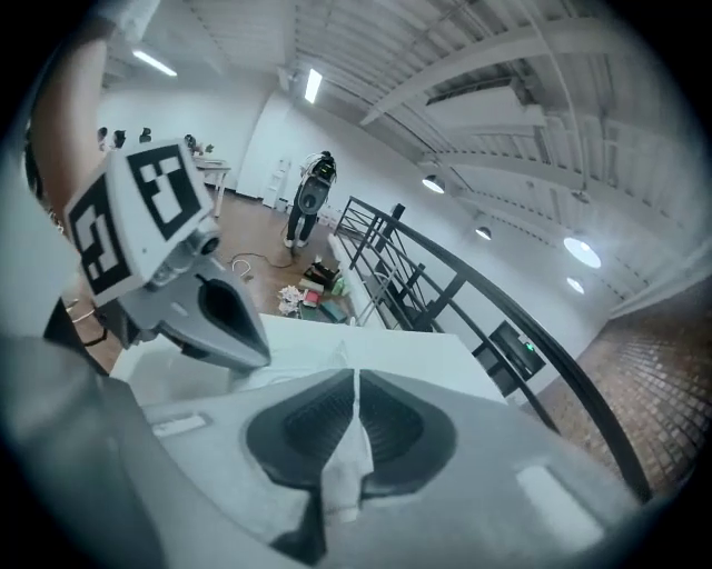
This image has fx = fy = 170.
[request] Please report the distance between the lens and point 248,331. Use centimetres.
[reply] It's 15.2 cm away.
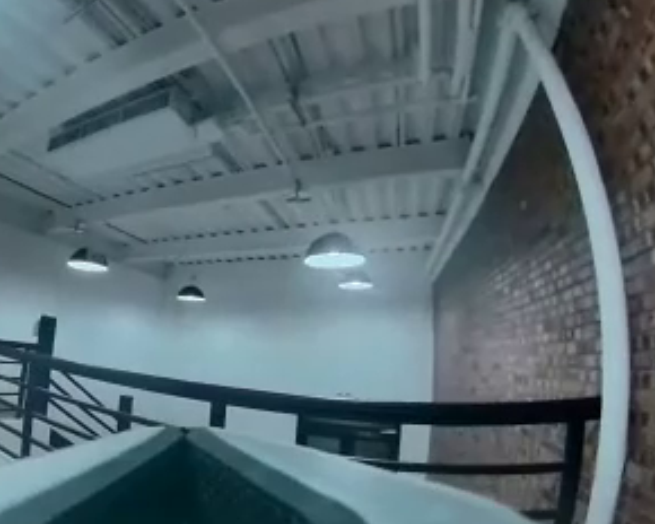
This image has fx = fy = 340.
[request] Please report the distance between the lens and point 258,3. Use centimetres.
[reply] It's 152.9 cm away.
